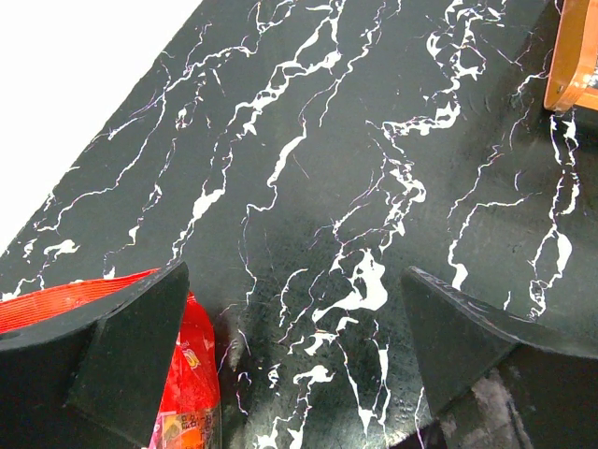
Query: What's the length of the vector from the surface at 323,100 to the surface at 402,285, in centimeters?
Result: approximately 18.7 centimeters
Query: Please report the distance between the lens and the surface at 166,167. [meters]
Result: approximately 0.270 meters
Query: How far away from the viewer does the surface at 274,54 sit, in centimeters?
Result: approximately 31.0 centimeters
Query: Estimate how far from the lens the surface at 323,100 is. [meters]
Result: approximately 0.289 meters
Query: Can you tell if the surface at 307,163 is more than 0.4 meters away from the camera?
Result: no
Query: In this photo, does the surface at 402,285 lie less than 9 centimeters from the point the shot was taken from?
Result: no
